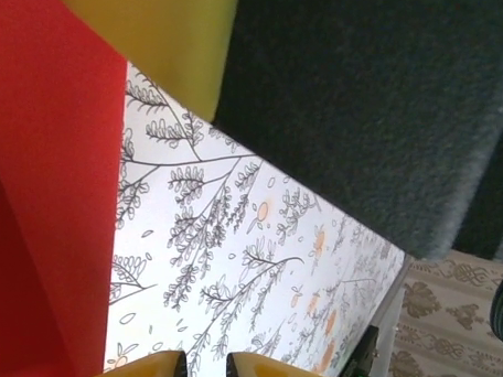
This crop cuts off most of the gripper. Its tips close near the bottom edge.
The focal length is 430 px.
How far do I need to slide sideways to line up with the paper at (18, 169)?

About 40 millimetres to the left.

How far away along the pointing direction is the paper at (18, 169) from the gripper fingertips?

Something like 16 millimetres.

